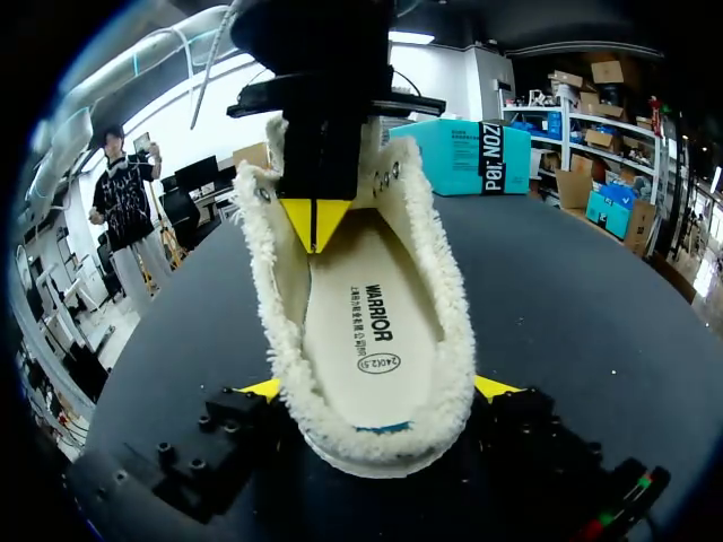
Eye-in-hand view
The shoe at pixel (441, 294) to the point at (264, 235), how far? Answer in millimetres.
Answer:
roughly 77 millimetres
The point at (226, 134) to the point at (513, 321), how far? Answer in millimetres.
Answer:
roughly 3585 millimetres
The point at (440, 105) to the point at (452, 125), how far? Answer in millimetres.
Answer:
roughly 289 millimetres
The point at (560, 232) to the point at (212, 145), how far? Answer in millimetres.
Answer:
roughly 3631 millimetres
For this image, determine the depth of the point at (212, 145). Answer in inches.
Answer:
It's roughly 85.8 inches from the lens.
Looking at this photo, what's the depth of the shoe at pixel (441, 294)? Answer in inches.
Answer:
I'd say 3.2 inches.
